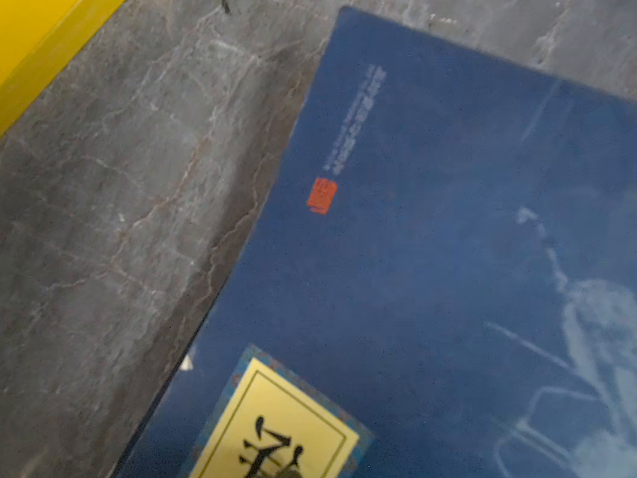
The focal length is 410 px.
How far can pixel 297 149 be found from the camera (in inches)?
4.08

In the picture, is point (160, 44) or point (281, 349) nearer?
point (281, 349)

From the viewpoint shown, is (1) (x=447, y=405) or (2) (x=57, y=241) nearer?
(1) (x=447, y=405)

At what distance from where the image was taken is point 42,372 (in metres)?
0.114

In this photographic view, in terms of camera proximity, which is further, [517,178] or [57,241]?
[57,241]

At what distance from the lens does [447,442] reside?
0.292 feet

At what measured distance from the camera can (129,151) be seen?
12.4 centimetres

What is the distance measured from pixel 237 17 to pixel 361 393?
11.2cm

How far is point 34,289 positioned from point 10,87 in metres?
0.058

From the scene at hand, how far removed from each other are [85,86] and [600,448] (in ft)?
0.533

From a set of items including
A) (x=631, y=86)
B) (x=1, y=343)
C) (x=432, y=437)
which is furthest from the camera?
(x=631, y=86)

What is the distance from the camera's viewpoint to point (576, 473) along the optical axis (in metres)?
0.088

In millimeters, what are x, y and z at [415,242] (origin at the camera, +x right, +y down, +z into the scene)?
(22, 1, 97)

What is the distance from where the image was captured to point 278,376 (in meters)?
0.093

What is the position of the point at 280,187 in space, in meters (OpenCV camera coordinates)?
(-0.010, -0.012, 0.102)

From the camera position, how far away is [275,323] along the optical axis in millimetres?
96

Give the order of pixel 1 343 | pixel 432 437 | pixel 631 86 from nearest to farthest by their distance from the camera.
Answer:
pixel 432 437 → pixel 1 343 → pixel 631 86

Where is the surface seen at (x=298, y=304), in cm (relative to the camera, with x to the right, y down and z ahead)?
(-0.5, 1.5, 9.6)

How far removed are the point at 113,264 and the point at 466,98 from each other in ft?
0.347

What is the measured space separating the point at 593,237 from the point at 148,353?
11.7 cm

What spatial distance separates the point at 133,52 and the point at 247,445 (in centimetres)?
11.6

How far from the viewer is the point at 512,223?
0.096 meters

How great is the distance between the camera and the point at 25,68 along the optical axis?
0.382ft
